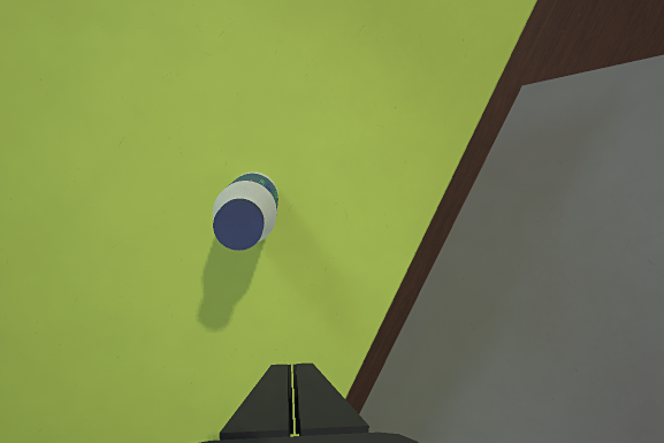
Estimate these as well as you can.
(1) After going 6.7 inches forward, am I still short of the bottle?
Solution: Nope.
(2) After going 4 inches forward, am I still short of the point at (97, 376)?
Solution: Yep.
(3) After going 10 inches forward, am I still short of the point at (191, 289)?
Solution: Nope.
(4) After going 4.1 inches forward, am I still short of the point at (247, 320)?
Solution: Yep.
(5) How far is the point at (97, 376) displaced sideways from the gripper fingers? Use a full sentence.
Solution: Laterally, the point at (97, 376) lies away from the gripper tips by 7.6 inches to the left.
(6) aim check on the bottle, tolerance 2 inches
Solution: Nope.
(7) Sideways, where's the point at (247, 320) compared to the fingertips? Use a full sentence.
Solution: The side offset from the fingertips to the point at (247, 320) works out to 1.5 inches to the left.
